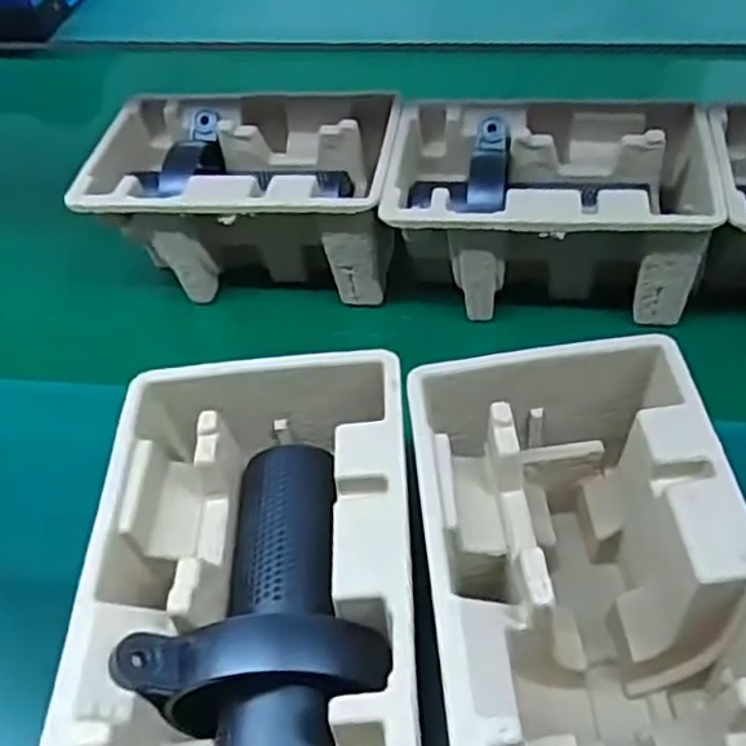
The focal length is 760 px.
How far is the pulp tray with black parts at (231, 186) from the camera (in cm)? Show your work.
Endpoints: (64, 195), (378, 199)
Physical size ≈ 24.4 cm
Size in the image = sqrt((378 - 64)^2 + (199 - 195)^2) = 314 px
Depth = focal length * physical size / size in the image = 760 * 24.4 / 314 = 59.1 cm
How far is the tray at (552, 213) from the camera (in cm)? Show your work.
Endpoints: (377, 209), (727, 213)
Physical size ≈ 25.8 cm
Size in the image = sqrt((727 - 377)^2 + (213 - 209)^2) = 350 px
Depth = focal length * physical size / size in the image = 760 * 25.8 / 350 = 56.0 cm
